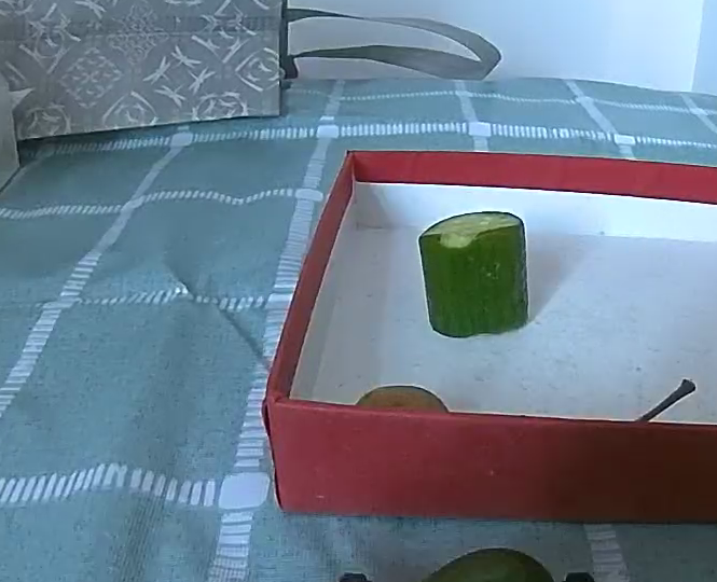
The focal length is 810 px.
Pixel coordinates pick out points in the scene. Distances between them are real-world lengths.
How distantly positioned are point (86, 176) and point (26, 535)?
283 millimetres

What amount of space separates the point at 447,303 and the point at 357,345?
0.032 meters

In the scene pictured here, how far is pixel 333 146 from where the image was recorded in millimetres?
457

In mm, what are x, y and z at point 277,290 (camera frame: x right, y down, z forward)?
(-30, -1, 300)

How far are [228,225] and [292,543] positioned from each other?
7.82 inches

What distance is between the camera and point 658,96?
58.9 cm

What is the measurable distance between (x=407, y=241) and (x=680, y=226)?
120 millimetres

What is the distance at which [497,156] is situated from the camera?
0.334 meters

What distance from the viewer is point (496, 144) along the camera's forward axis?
0.455 m

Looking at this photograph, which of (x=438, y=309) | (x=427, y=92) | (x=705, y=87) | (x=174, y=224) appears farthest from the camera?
(x=705, y=87)

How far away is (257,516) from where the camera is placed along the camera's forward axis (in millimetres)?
193

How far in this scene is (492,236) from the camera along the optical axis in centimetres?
24.8

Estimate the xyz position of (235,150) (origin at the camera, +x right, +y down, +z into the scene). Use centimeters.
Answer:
(-7.1, -8.1, 45.4)

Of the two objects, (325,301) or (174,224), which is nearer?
(325,301)

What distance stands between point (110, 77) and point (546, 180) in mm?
284

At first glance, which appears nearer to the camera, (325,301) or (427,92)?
(325,301)

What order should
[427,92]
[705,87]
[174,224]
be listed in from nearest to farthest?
[174,224] < [427,92] < [705,87]

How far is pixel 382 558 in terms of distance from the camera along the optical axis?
179 mm

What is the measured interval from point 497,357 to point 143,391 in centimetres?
11.1

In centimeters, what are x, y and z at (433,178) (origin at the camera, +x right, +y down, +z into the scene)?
(3.1, -4.8, 33.7)

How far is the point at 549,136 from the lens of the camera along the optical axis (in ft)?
1.529

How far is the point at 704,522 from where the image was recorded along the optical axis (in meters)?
0.181
